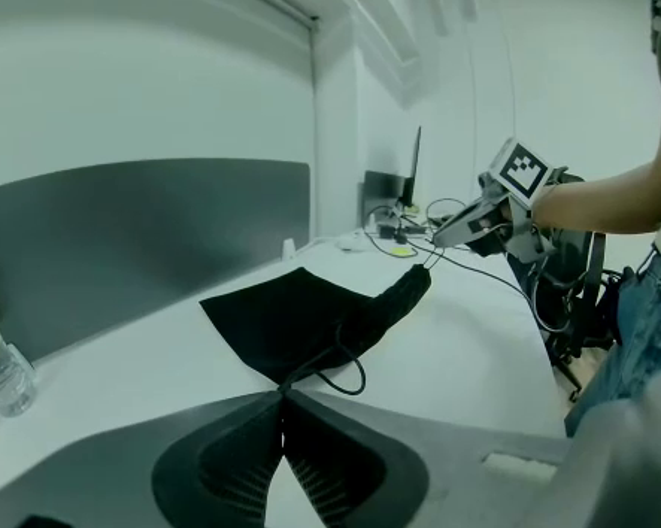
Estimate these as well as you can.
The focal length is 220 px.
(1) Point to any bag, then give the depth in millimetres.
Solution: 287,313, 355 mm
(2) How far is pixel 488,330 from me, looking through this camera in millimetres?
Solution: 347
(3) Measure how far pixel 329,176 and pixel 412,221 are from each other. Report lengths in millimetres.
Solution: 592
